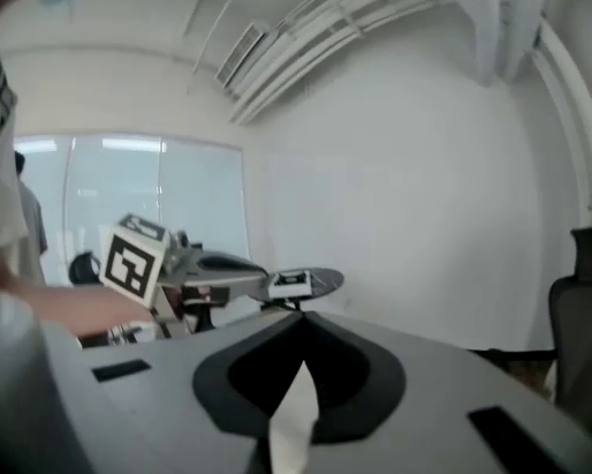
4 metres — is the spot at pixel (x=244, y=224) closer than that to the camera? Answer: Yes
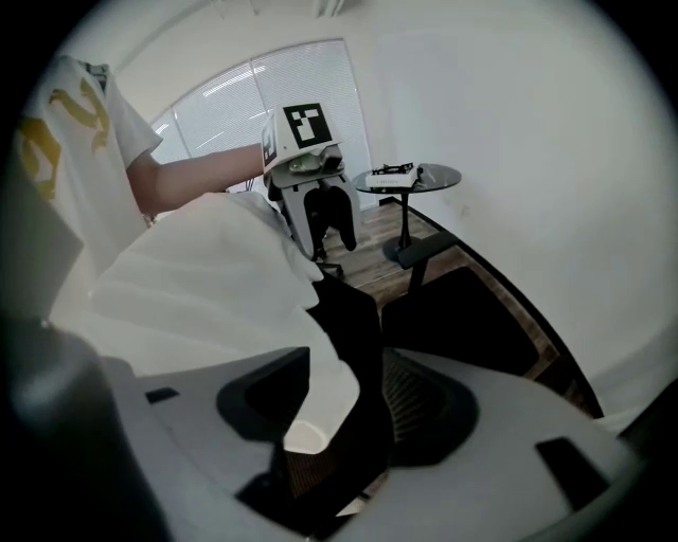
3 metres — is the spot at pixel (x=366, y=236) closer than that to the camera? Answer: Yes
